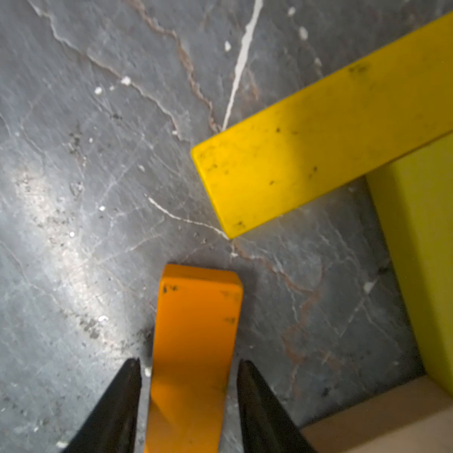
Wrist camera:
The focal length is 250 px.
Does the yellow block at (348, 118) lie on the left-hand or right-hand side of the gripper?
Easy: right.
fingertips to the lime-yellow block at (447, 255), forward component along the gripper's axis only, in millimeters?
Approx. 8 millimeters.
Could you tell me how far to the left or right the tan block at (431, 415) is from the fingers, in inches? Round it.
I'd say 3 inches to the right.
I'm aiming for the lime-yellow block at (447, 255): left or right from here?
That's right.
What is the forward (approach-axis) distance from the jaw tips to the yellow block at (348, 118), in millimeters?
Something like 15 millimeters.
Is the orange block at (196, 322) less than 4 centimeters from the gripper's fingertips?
yep
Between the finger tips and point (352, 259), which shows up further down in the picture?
The finger tips are further down in the picture.
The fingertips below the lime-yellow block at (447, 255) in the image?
Yep.
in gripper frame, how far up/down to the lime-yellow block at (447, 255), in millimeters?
Go 43 millimeters up.
